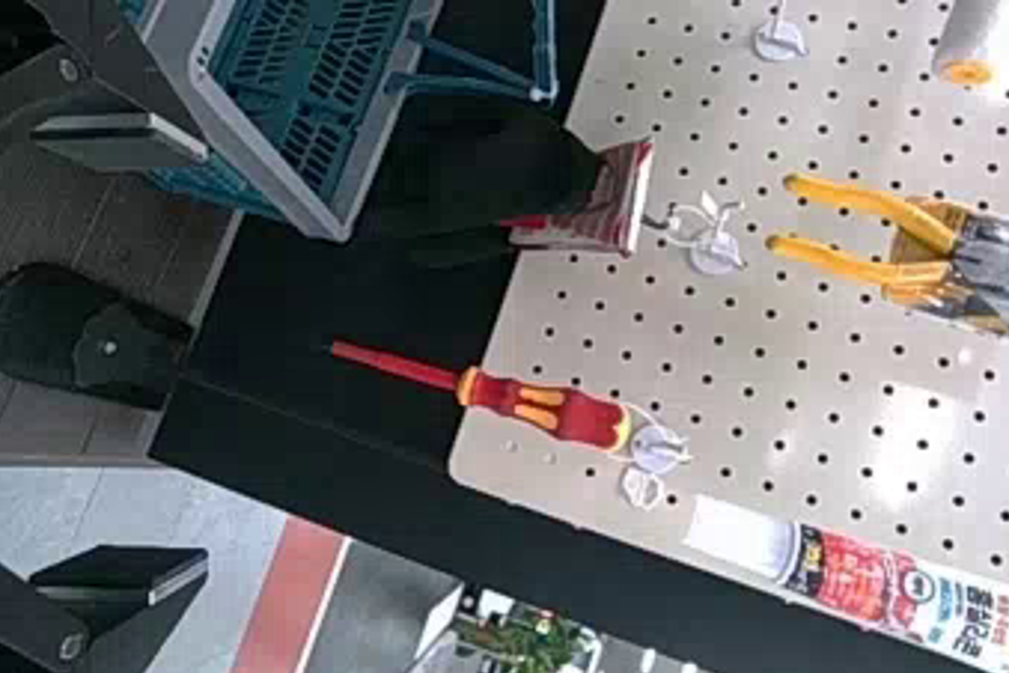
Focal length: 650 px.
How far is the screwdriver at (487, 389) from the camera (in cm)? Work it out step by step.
Actual size ≈ 18.5 cm
Endpoints: (336, 342), (626, 433)
Apparent size = √((626 − 336)² + (433 − 342)²) = 304 px
Depth = focal length × actual size ÷ apparent size = 650 × 18.5 ÷ 304 = 39.6 cm
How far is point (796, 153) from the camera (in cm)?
47.3
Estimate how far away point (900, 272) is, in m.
0.362
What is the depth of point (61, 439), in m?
0.473
